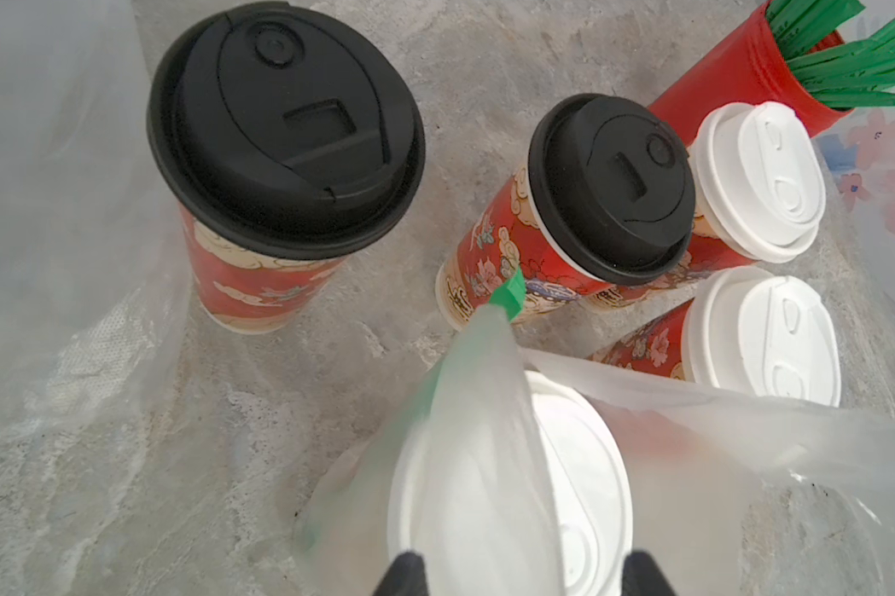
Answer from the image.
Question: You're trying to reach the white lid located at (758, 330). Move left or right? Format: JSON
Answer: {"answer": "right"}

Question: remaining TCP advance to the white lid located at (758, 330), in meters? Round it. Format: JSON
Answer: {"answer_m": 0.15}

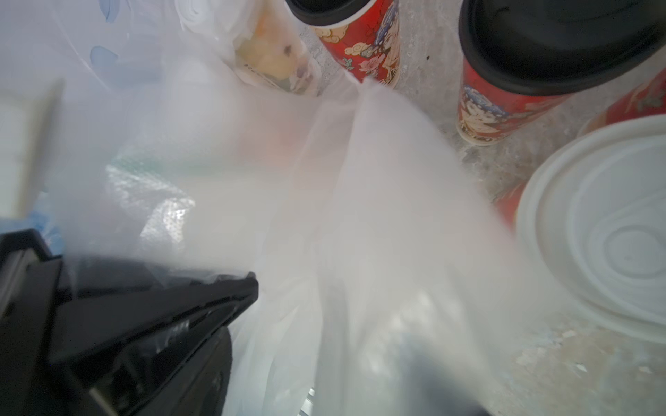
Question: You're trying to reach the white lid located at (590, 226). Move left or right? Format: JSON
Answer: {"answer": "right"}

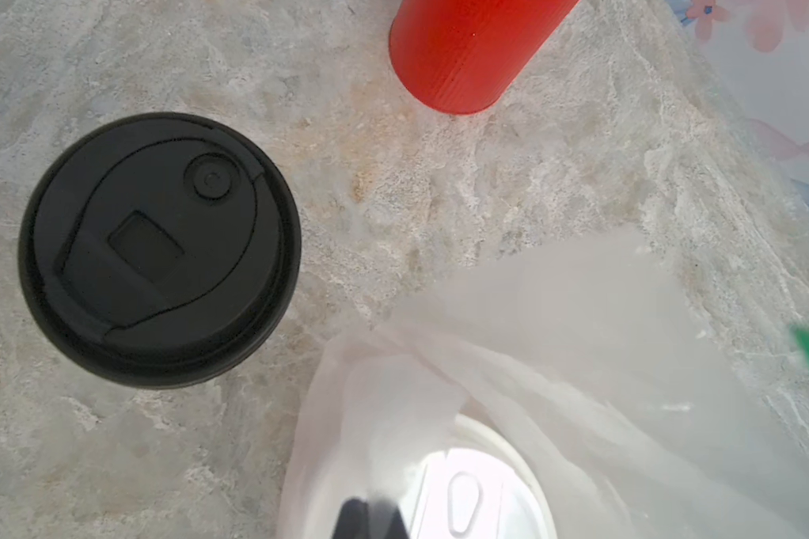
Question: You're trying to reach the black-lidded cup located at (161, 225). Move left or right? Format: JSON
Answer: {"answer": "left"}

